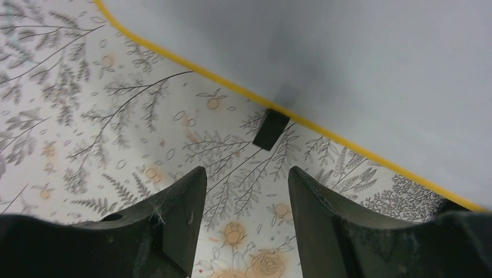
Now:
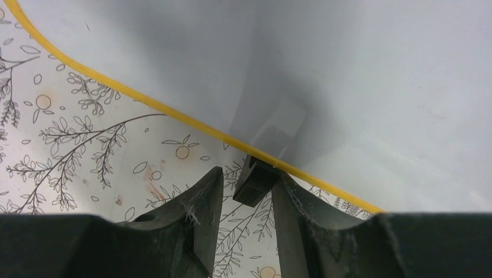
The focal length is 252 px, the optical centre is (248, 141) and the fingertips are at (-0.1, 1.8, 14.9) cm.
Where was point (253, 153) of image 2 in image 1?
[271, 106]
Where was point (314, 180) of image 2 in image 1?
[324, 132]
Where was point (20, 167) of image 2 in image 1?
[90, 113]
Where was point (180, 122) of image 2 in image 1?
[212, 78]
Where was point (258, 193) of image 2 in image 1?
[273, 142]
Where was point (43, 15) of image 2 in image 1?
out of view
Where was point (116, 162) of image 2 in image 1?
[161, 111]
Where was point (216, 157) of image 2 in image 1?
[240, 108]
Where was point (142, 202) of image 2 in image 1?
[180, 144]
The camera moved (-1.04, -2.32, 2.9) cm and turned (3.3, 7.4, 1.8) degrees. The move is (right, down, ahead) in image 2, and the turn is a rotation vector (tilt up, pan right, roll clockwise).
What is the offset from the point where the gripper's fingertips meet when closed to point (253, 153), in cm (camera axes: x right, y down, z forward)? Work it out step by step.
Match in image 1: (271, 106)
Lens distortion: small
Without the rotation = (271, 106) rotated by (-3.3, -7.4, -1.8) degrees = (237, 121)
Shift in y = 121 - 153 = -32 px
Pixels from centre = 121 - 141 = -20 px
Depth = (focal length * move down - pixels from centre * move ahead) / shift = (252 * (-2.32) - (-20) * 2.9) / (-32) = (-584.64 - (-58)) / (-32) = -526.64 / (-32) = 16.5 cm
Right of the camera = (x - centre x) * depth / focal length = (253 - 248) * 16.5 / 252 = 0.3 cm
Down from the camera = (y - centre y) * depth / focal length = (153 - 141) * 16.5 / 252 = 0.8 cm
From the fingertips = (right, down, depth) - fingertips = (0.3, 0.8, 16.5) - (-0.1, 1.8, 14.9) = (0.4, -1.0, 1.6) cm
If I closed now, would that point be between the fingertips? no
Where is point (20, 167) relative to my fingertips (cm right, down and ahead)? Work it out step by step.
Match in image 1: (90, 113)
Lens distortion: small
Without the rotation = (90, 113) rotated by (-3.3, -7.4, -1.8) degrees = (41, 132)
Shift in y = 132 - 167 = -35 px
Pixels from centre = 132 - 141 = -9 px
Depth = (focal length * move down - pixels from centre * move ahead) / shift = (252 * (-2.32) - (-9) * 2.9) / (-35) = (-584.64 - (-26.1)) / (-35) = -558.54 / (-35) = 16.0 cm
Right of the camera: about -14.7 cm
Down from the camera: about 1.6 cm
From the fingertips = (right, down, depth) - fingertips = (-14.7, 1.6, 16.0) - (-0.1, 1.8, 14.9) = (-14.6, -0.2, 1.1) cm
If I closed now, would that point be between the fingertips? no
